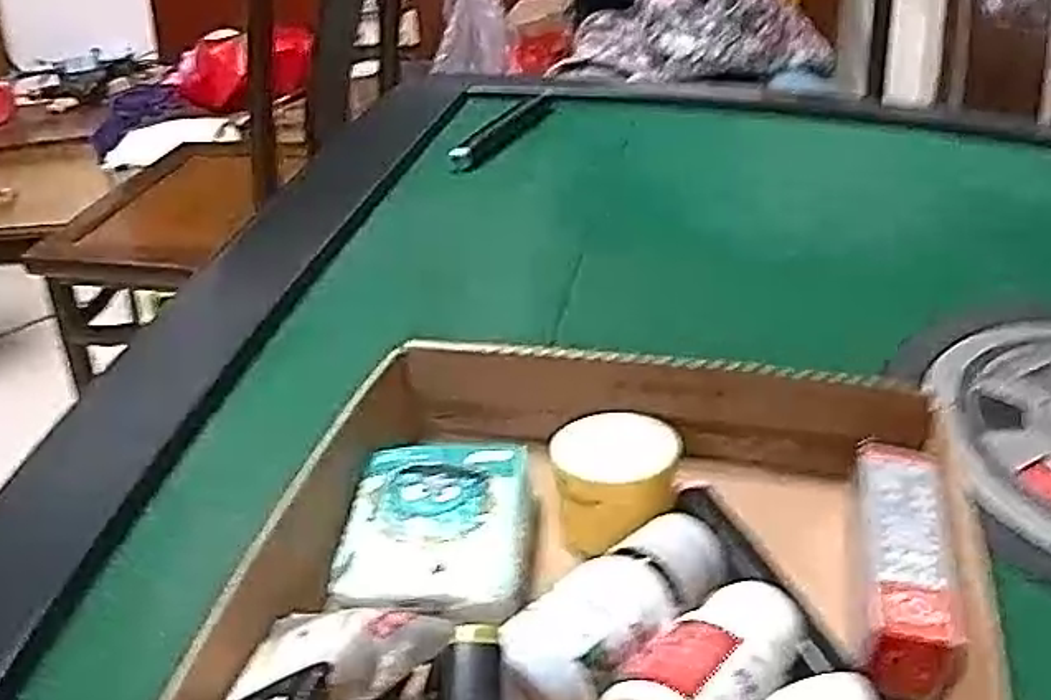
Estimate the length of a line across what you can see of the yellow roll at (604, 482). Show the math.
Real span: about 3.8 cm
Edges: (556, 491), (675, 471)
Apparent span = sqrt((675 - 556)^2 + (491 - 471)^2) = 121 px
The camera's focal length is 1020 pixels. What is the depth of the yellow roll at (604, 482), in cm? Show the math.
Depth = focal length * real span / apparent span = 1020 * 3.8 / 121 = 32.0 cm
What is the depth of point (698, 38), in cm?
178.1
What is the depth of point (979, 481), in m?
0.366
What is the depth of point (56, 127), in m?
2.165
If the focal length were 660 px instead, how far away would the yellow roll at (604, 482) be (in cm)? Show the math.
Depth = focal length * real span / apparent span = 660 * 3.8 / 121 = 20.7 cm
